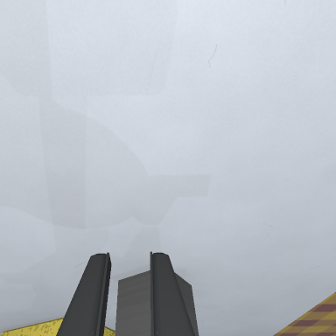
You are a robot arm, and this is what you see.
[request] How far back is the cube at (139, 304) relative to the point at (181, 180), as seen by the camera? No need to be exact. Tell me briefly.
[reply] The cube at (139, 304) is 4 centimeters farther back.
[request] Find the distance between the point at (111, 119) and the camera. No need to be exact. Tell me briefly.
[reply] Its depth is about 9 centimeters.
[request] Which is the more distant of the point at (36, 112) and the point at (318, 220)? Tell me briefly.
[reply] The point at (318, 220), I'd say.
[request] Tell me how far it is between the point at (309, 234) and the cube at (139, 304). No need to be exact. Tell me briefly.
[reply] They're about 11 centimeters apart.
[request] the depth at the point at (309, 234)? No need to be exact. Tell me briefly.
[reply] Somewhere near 15 centimeters.
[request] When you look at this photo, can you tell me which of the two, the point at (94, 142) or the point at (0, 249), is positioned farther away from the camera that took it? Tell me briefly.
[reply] The point at (0, 249).
